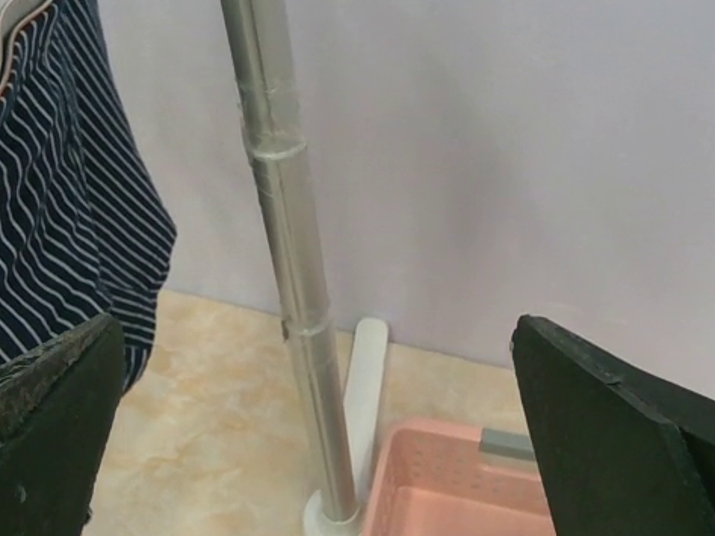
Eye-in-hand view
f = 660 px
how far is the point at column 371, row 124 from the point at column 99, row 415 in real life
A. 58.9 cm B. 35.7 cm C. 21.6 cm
B
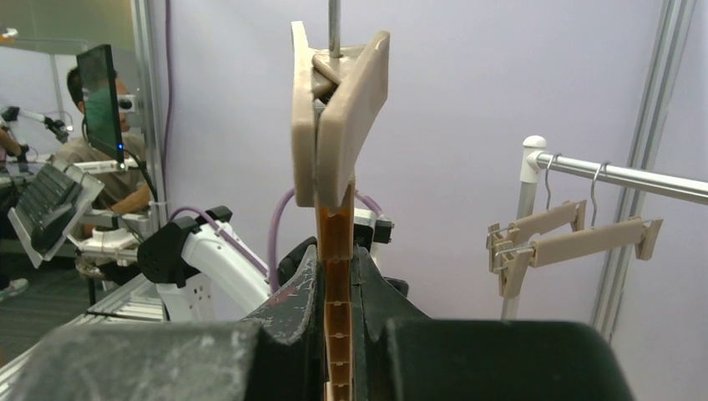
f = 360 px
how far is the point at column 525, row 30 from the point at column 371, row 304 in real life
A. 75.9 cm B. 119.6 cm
A
